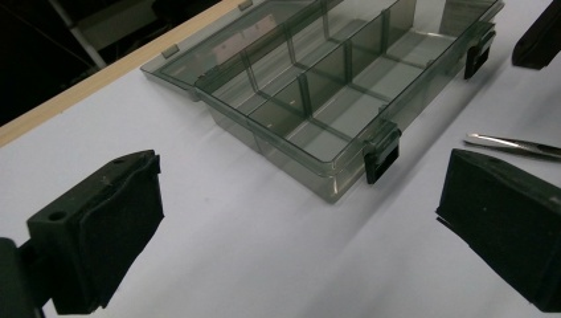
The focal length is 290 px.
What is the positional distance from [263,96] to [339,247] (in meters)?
0.147

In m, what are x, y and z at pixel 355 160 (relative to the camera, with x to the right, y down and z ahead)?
(0.040, 0.001, 0.154)

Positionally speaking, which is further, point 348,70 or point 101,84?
point 101,84

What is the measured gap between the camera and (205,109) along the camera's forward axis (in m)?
0.258

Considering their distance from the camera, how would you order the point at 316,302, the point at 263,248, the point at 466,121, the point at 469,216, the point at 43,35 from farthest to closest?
the point at 43,35, the point at 466,121, the point at 263,248, the point at 316,302, the point at 469,216

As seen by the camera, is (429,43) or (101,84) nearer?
(429,43)

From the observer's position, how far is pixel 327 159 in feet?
0.628

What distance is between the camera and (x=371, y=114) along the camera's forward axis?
0.688 ft

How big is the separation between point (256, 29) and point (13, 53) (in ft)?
5.121

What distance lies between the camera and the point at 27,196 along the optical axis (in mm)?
232

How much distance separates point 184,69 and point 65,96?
0.192m

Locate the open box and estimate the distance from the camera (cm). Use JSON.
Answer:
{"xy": [344, 86], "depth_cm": 23.2}

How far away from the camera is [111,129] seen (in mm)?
269

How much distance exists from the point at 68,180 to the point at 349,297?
0.235 metres

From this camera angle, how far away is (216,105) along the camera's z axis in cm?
19.7

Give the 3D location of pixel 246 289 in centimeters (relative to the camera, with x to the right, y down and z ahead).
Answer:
(-1.8, 6.8, 15.0)

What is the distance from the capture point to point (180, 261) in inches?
6.59

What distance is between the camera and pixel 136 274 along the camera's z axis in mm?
168
